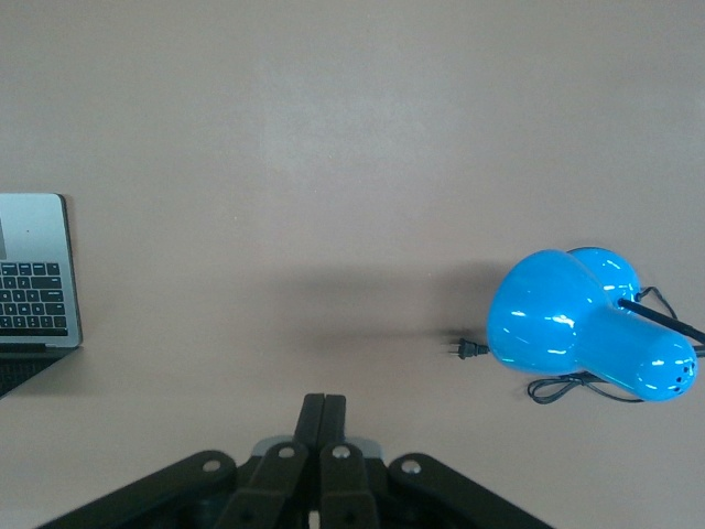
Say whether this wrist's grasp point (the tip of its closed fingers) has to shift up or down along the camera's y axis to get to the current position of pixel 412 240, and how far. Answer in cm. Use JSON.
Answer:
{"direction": "up", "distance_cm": 9.3}

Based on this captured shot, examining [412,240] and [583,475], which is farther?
[583,475]

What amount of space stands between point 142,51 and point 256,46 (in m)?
0.143

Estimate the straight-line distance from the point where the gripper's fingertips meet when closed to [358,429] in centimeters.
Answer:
48.2

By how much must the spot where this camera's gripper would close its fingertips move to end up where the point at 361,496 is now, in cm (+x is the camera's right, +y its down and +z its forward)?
(1.2, -0.9, -7.0)

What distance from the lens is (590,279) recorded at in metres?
0.352

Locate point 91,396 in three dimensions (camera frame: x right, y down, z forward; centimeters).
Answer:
(-38.0, 18.7, 60.9)

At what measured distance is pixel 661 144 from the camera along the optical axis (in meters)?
0.540

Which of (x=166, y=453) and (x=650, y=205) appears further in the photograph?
(x=166, y=453)

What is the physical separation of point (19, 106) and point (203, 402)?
18.05 inches

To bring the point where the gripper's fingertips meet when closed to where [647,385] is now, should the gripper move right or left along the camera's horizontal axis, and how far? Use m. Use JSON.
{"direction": "right", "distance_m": 0.208}

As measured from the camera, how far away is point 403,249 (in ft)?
1.861

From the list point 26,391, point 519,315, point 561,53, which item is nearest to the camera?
point 519,315

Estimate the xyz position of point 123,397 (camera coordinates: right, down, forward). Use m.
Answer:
(-0.333, 0.189, 0.609)

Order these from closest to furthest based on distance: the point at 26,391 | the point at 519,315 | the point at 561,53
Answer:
1. the point at 519,315
2. the point at 561,53
3. the point at 26,391

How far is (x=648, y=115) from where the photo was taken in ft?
1.751

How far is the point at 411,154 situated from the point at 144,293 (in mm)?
405

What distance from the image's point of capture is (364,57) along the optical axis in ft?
1.727

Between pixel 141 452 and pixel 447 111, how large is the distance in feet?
2.112

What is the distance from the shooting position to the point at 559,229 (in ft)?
1.838

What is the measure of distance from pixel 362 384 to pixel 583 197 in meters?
0.387

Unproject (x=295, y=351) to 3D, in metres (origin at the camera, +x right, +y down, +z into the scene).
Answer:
(-0.083, 0.118, 0.593)

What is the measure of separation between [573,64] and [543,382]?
1.379 feet

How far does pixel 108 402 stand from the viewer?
0.610 meters

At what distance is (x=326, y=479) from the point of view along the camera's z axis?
10.6 centimetres

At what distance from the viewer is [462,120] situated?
1.764ft

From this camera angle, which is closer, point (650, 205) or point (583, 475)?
point (650, 205)
